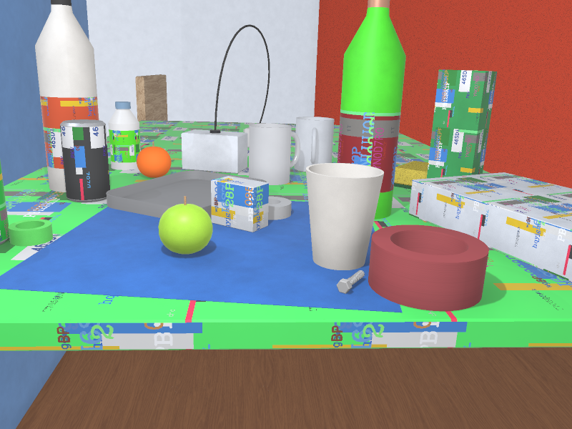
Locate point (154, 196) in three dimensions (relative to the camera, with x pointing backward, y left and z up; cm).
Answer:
(-81.9, 21.4, 3.0)

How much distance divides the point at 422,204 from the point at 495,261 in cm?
17.3

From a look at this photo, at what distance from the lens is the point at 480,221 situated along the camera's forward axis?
646 millimetres

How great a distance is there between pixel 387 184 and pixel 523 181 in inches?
8.64

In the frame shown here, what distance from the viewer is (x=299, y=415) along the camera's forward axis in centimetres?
140.1

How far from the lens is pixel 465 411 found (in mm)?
1442

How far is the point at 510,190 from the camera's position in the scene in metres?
0.707

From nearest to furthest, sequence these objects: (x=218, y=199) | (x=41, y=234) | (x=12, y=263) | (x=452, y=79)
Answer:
(x=12, y=263) < (x=41, y=234) < (x=218, y=199) < (x=452, y=79)

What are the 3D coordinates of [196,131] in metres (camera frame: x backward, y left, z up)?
(-1.054, 0.187, 0.174)

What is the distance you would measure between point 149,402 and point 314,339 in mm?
1158

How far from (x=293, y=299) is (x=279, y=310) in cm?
2.5

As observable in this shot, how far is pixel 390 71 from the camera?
0.686 meters

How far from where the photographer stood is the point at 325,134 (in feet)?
3.455

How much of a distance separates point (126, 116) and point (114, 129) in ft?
0.120

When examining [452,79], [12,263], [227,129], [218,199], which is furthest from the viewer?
[227,129]

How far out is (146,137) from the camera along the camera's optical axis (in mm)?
1491

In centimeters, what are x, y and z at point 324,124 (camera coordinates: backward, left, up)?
(-104.5, -8.0, 18.9)

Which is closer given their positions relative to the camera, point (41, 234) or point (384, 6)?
point (41, 234)

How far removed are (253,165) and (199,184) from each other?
0.352ft

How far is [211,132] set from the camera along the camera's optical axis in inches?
40.99

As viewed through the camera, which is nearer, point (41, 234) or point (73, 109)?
point (41, 234)

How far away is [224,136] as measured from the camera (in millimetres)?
1013

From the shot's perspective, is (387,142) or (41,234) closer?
(41,234)
